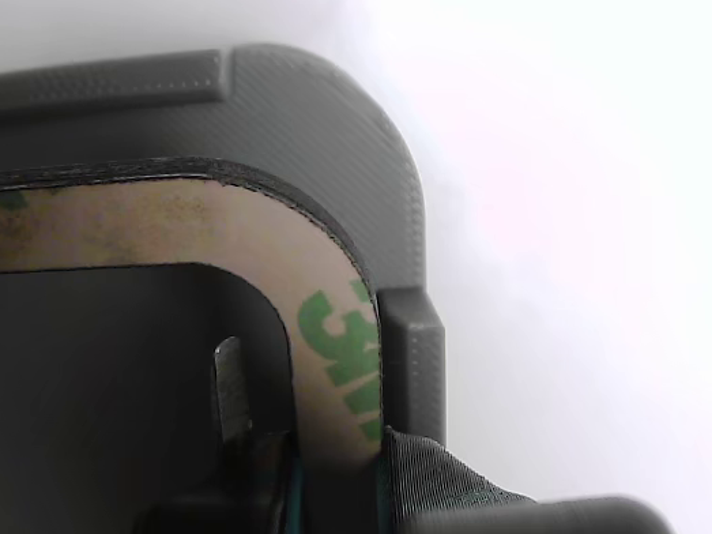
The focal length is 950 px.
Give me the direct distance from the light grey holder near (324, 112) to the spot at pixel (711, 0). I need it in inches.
4.5 in
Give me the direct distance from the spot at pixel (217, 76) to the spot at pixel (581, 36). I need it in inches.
4.3 in
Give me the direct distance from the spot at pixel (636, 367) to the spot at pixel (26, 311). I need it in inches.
5.9 in
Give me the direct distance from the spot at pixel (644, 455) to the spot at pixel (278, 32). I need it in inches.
5.7 in
